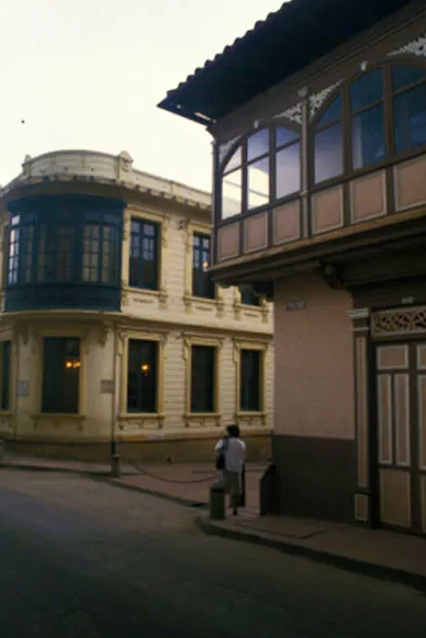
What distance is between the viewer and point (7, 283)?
812 inches

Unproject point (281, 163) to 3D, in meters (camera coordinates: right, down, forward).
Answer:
(1.25, -2.84, 10.51)

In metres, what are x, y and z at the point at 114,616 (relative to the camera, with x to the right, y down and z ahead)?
(-0.95, 2.87, 5.39)

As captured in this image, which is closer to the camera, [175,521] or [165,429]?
[175,521]

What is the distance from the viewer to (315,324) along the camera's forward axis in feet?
33.4

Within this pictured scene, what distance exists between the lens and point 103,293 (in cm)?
1885

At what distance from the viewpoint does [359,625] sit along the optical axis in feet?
17.8

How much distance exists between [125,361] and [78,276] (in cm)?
322

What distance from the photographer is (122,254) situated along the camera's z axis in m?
19.4

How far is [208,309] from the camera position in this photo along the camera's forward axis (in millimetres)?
21427

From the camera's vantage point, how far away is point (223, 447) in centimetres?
1072

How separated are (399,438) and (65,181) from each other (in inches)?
565

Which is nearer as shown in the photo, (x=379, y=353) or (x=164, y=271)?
(x=379, y=353)

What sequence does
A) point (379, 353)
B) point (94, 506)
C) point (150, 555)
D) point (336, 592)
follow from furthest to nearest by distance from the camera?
point (94, 506) > point (379, 353) > point (150, 555) > point (336, 592)

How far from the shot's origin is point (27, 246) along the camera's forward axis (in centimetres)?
1942

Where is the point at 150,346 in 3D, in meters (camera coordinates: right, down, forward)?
(-2.17, 0.97, 19.95)

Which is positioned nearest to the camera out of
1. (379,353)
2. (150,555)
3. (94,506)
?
(150,555)

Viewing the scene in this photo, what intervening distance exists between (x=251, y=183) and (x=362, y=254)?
3127 millimetres

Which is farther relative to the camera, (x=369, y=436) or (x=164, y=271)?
(x=164, y=271)

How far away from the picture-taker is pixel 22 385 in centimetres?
1897

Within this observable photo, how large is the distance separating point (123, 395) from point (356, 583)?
42.7 feet

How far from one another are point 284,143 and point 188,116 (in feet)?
9.26

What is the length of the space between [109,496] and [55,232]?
33.0ft
